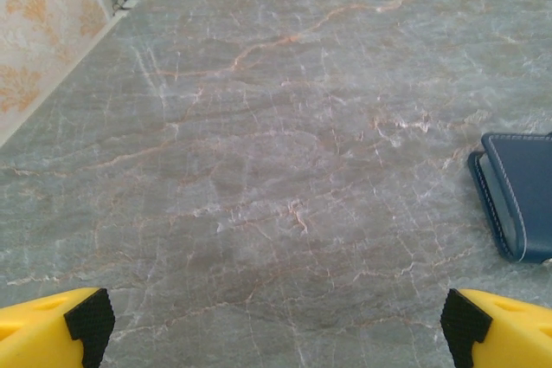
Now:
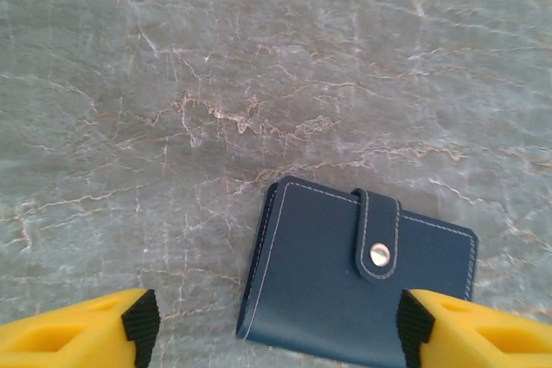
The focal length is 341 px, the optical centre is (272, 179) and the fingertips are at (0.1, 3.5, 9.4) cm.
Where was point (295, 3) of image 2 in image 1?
[421, 59]
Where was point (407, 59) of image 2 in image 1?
[523, 65]
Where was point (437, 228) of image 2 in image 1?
out of view
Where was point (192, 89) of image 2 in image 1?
[377, 115]
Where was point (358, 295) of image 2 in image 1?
out of view
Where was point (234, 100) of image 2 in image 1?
[409, 115]
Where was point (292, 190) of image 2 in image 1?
[496, 141]
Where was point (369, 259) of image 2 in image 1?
out of view
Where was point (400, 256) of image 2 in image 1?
out of view
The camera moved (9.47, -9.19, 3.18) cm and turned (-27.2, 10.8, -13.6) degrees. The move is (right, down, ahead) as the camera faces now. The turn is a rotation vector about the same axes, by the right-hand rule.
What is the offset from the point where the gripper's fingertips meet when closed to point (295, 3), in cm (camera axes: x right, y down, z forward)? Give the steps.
In image 1: (421, 59)
Lens distortion: small
Without the rotation = (421, 59) rotated by (27.2, -10.8, 13.6) degrees = (433, -109)
Parallax in x = 433 - 295 = 138 px
Pixels from centre = 433 - 272 = 161 px
Depth = (focal length * move right - pixels from centre * move ahead) / parallax = (341 * 9.47 - 161 * 3.18) / 138 = (3229.27 - 511.98) / 138 = 2717.29 / 138 = 19.7 cm
Right of the camera = (x - centre x) * depth / focal length = (295 - 272) * 19.7 / 341 = 1.3 cm
Down from the camera = (y - centre y) * depth / focal length = (3 - 179) * 19.7 / 341 = -10.2 cm
Offset = (right, down, depth) - fingertips = (1.3, -10.2, 19.7) - (0.1, 3.5, 9.4) = (1.2, -13.7, 10.3) cm
Would closing now pinch that exact spot? no
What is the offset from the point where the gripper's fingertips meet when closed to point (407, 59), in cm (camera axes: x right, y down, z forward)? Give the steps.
In image 1: (523, 65)
Lens distortion: small
Without the rotation = (523, 65) rotated by (27.2, -10.8, 13.6) degrees = (525, -58)
Parallax in x = 525 - 407 = 118 px
Pixels from centre = 525 - 272 = 253 px
Depth = (focal length * move right - pixels from centre * move ahead) / parallax = (341 * 9.47 - 253 * 3.18) / 118 = (3229.27 - 804.54) / 118 = 2424.73 / 118 = 20.5 cm
Right of the camera = (x - centre x) * depth / focal length = (407 - 272) * 20.5 / 341 = 8.1 cm
Down from the camera = (y - centre y) * depth / focal length = (59 - 179) * 20.5 / 341 = -7.2 cm
Offset = (right, down, depth) - fingertips = (8.1, -7.2, 20.5) - (0.1, 3.5, 9.4) = (8.0, -10.7, 11.1) cm
Would closing now pinch that exact spot? no
